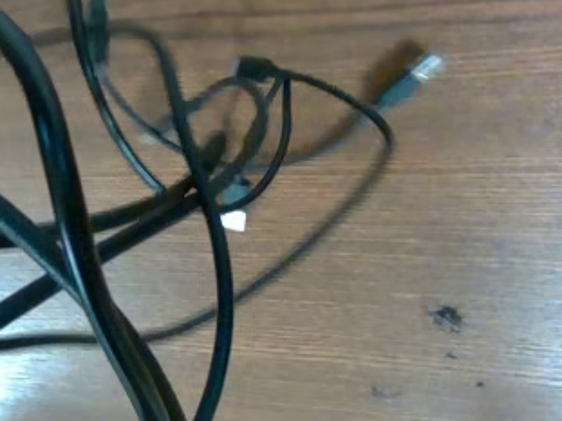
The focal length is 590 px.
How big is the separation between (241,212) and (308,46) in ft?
0.303

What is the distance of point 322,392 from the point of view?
333mm

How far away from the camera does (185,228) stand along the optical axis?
0.330 m

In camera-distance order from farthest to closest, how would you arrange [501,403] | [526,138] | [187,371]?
[187,371], [501,403], [526,138]

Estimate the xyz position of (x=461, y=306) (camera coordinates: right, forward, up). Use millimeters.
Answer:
(91, 315, -50)

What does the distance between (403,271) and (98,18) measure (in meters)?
0.214

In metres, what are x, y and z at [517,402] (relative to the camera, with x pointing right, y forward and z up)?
(0.121, 0.319, -0.100)

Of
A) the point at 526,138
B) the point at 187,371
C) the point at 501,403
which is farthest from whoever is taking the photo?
the point at 187,371

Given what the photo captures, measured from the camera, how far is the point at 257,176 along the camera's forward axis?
31.9 centimetres

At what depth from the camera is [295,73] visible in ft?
1.014

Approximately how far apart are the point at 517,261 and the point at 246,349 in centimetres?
14.9

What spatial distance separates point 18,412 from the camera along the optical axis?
1.199ft

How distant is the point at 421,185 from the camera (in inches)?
12.18

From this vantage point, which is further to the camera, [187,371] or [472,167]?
[187,371]

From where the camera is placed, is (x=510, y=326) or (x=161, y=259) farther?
(x=161, y=259)

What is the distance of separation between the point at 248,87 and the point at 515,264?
16.1 centimetres

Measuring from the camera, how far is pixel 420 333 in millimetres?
320

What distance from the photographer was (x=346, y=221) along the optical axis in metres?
0.317

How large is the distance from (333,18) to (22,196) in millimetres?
204

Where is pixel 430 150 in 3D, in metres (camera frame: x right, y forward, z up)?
(0.072, 0.306, 0.029)

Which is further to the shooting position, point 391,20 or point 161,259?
point 161,259

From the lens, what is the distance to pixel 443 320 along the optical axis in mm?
318

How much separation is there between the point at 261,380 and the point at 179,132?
149mm
